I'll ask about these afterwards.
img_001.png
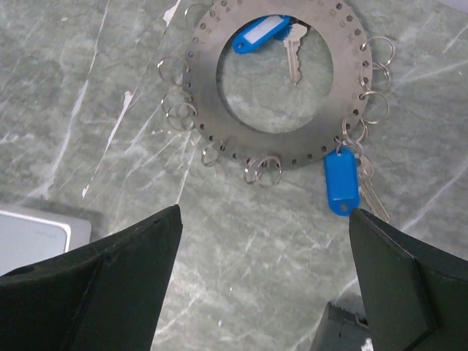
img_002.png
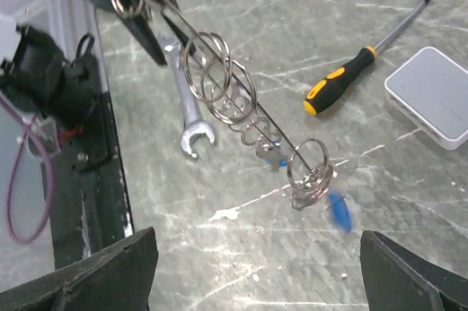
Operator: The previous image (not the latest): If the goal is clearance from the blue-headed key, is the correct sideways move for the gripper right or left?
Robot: Left.
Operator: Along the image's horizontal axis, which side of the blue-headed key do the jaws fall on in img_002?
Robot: Left.
